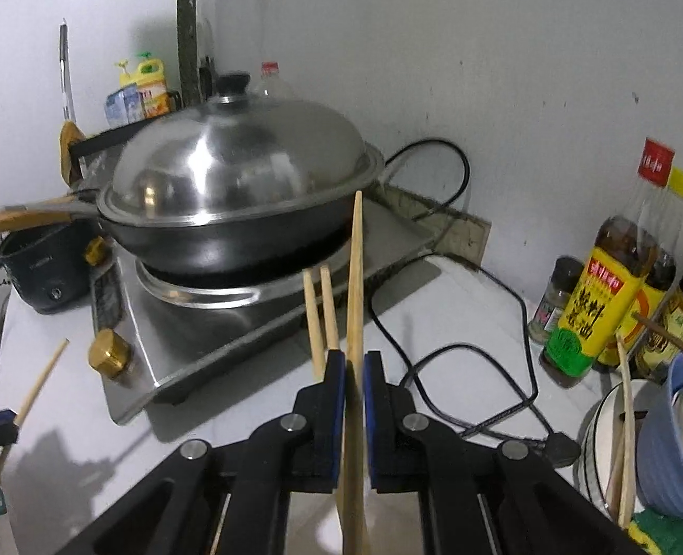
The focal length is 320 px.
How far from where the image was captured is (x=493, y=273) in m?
0.440

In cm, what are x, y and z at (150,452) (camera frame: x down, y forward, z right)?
(16.3, 22.9, -17.9)

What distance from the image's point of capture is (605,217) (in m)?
0.281

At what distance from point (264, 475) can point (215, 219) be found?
18.9cm

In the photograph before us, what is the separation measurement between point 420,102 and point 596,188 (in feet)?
0.881

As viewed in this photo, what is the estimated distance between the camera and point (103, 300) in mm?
296

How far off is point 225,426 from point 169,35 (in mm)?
1125

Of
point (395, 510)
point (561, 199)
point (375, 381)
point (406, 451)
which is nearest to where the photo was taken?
point (406, 451)

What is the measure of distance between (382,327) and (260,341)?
139 mm

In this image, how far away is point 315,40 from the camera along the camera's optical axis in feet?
1.589

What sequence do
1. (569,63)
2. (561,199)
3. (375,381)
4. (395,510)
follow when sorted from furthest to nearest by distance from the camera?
(561,199) > (569,63) > (395,510) > (375,381)

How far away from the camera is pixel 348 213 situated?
29.7 centimetres

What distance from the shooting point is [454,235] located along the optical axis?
0.454 meters

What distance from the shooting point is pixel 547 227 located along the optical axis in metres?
0.349

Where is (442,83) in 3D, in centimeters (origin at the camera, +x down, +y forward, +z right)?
(-26.6, 36.8, 13.6)

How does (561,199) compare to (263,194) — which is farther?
(561,199)

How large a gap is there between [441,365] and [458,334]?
5.3cm

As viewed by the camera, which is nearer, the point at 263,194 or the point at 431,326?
the point at 263,194

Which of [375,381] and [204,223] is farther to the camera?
[204,223]

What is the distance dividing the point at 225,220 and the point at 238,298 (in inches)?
3.27

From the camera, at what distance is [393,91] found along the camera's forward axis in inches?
16.97

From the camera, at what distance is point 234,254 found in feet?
0.817

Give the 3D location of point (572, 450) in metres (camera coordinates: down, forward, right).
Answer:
(0.146, 0.188, 0.191)
